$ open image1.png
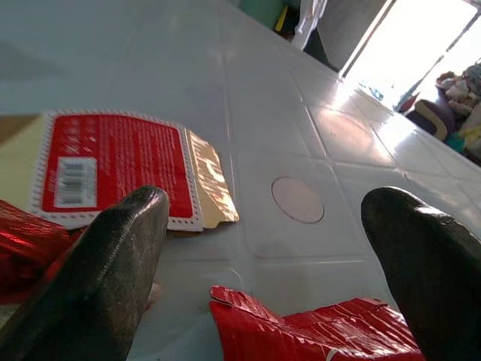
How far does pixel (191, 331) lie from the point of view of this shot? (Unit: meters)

0.140 m

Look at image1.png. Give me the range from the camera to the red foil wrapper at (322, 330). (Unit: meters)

0.156 m

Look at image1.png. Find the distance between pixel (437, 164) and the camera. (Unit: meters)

0.455 m

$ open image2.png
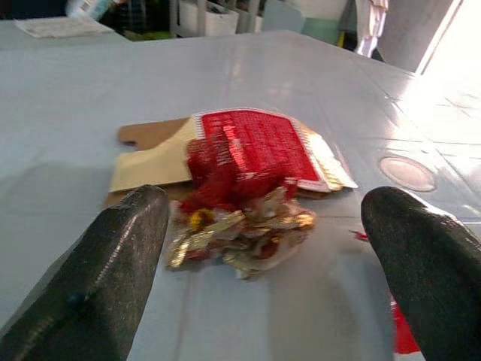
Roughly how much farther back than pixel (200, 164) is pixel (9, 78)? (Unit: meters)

0.149 m

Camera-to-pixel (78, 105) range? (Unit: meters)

0.263 m

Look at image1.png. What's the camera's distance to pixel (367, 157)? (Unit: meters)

0.374 m

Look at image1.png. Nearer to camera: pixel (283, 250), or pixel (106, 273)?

Pixel (106, 273)

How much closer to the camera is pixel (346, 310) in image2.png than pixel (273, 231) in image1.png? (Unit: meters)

0.074 m

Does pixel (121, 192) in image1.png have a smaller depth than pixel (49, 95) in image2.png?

Yep

